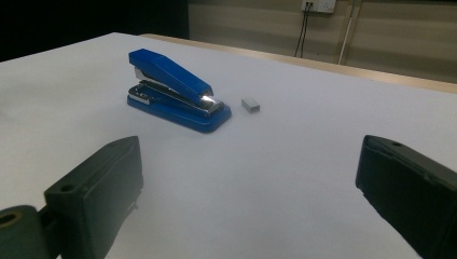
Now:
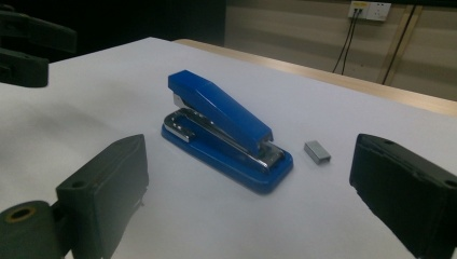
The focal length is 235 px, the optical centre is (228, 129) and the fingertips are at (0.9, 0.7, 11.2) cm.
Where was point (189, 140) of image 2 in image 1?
[149, 103]
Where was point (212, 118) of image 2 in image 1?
[166, 82]
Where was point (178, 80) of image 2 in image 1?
[137, 55]
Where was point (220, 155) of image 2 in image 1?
[174, 110]
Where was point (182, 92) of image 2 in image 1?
[141, 64]
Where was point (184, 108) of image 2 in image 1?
[145, 80]
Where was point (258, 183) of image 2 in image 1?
[202, 125]
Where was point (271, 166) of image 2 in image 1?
[211, 112]
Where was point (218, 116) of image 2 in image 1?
[169, 79]
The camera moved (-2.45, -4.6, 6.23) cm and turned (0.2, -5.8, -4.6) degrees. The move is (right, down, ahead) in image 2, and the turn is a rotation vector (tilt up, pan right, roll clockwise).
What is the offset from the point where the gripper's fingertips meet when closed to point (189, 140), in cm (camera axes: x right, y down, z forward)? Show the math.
In image 1: (149, 103)
Lens distortion: small
Corrected for the turn = (149, 103) rotated by (-0.2, 5.8, 4.6) degrees = (177, 99)
Parallax in y = 99 - 140 = -41 px
Pixels from centre = 99 - 129 = -30 px
Depth = (focal length * move down - pixels from centre * move ahead) / parallax = (235 * (-4.6) - (-30) * 6.23) / (-41) = (-1081 - (-186.9)) / (-41) = -894.1 / (-41) = 21.8 cm
Right of the camera = (x - centre x) * depth / focal length = (189 - 228) * 21.8 / 235 = -3.6 cm
Down from the camera = (y - centre y) * depth / focal length = (140 - 129) * 21.8 / 235 = 1.0 cm
Offset = (right, down, depth) - fingertips = (-3.6, 1.0, 21.8) - (0.9, 0.7, 11.2) = (-4.5, 0.3, 10.6) cm
Would the fingertips close on that exact spot? no
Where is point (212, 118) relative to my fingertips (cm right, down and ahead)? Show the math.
In image 1: (166, 82)
Lens distortion: small
Corrected for the turn = (166, 82) rotated by (-0.2, 5.8, 4.6) degrees = (195, 80)
Parallax in y = 80 - 118 = -38 px
Pixels from centre = 80 - 129 = -49 px
Depth = (focal length * move down - pixels from centre * move ahead) / parallax = (235 * (-4.6) - (-49) * 6.23) / (-38) = (-1081 - (-305.27)) / (-38) = -775.73 / (-38) = 20.4 cm
Right of the camera = (x - centre x) * depth / focal length = (212 - 228) * 20.4 / 235 = -1.4 cm
Down from the camera = (y - centre y) * depth / focal length = (118 - 129) * 20.4 / 235 = -1.0 cm
Offset = (right, down, depth) - fingertips = (-1.4, -1.0, 20.4) - (0.9, 0.7, 11.2) = (-2.3, -1.7, 9.2) cm
Would the fingertips close on that exact spot? no
